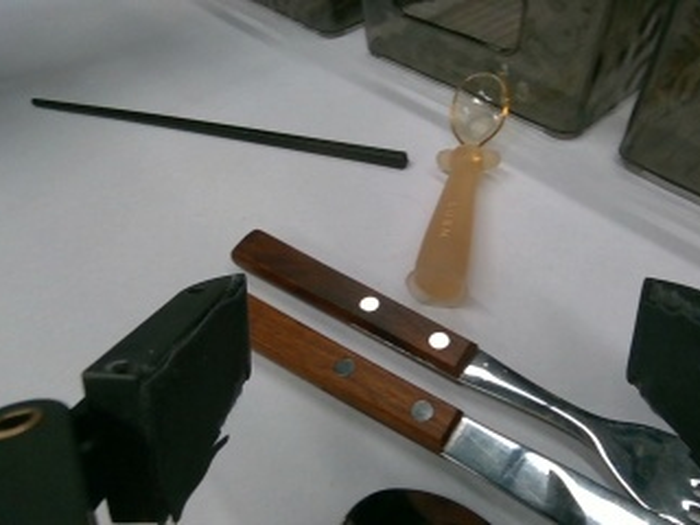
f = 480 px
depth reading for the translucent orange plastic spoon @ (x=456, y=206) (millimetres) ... 179
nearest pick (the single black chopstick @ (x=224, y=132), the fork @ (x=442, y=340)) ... fork
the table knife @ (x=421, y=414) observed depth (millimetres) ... 130
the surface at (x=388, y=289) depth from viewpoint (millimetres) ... 171
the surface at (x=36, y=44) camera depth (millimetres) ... 374
